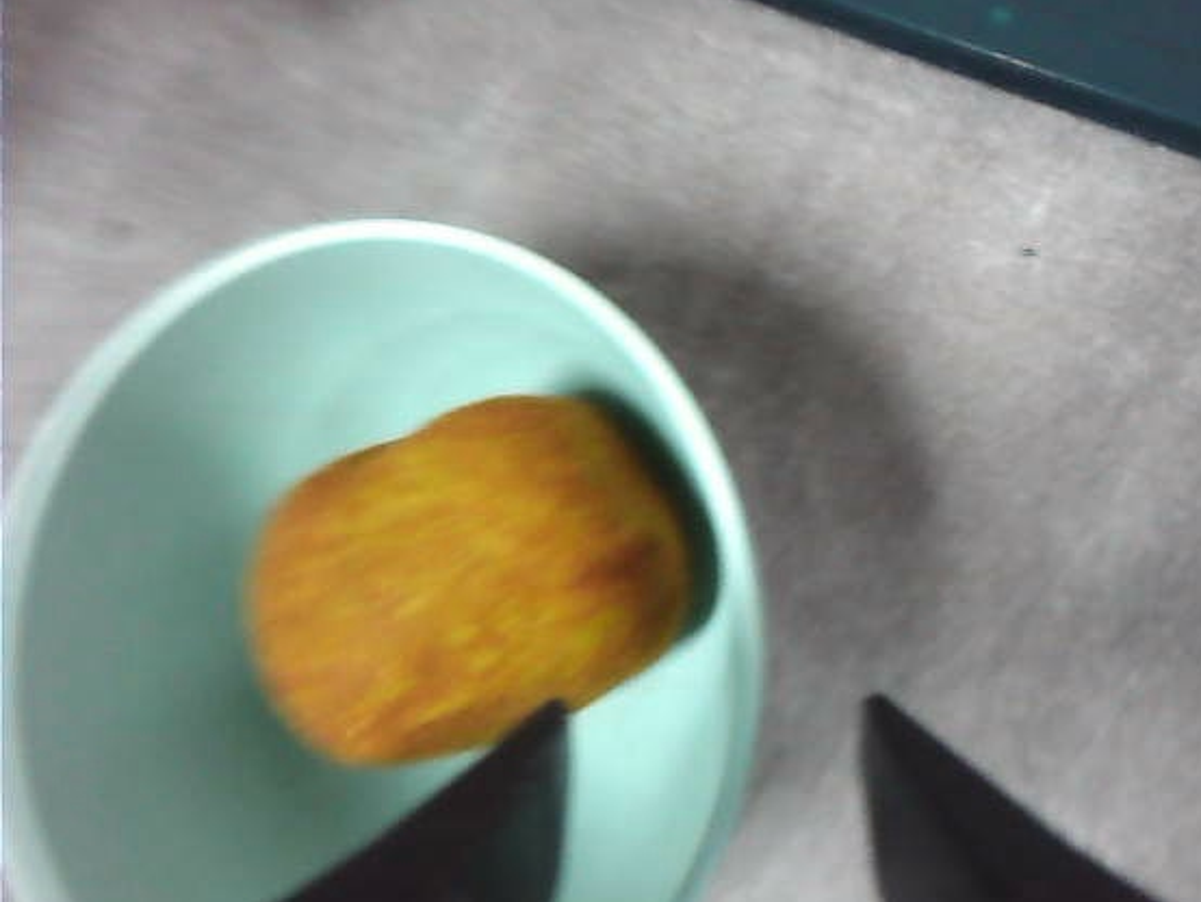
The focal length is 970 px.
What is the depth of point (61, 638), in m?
0.149
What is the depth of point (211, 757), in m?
0.163
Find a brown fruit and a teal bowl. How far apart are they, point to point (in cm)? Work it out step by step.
Brown fruit: at (469, 575), depth ≈ 14.2 cm
Teal bowl: at (131, 629), depth ≈ 15.7 cm
Gap across the image ≈ 5.8 cm
Depth gap = 15.7 - 14.2 = 1.5 cm
Total distance = √(gap across the image² + depth gap²) = √(5.8² + 1.5²) = 6.0 cm
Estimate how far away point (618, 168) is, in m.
0.192
